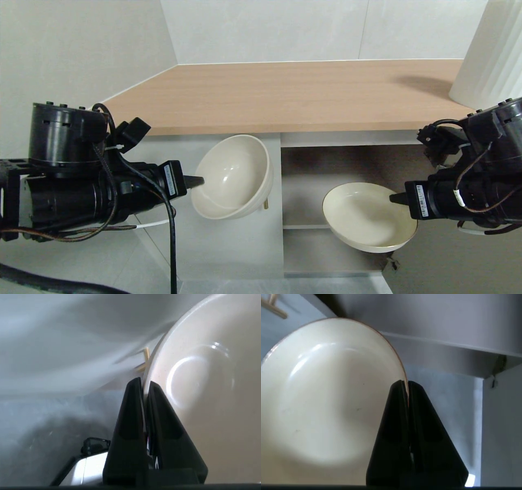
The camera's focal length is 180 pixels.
Q1. Tell me if point [471, 448] is farther away than point [376, 311]. (Y/N)
A1. Y

Q2. Tell me if point [489, 321] is farther away than point [430, 392]. (Y/N)
A2. N

Q3. Tell me if point [477, 456] is farther away than point [486, 383]. (Y/N)
A3. Y

Q4. Camera-to-point [438, 367] range (centimetres)?
A4. 62.7 cm

Q5. Now find how far point [486, 383] is from point [477, 456]. Measure in centimetres.
A5. 31.2 cm

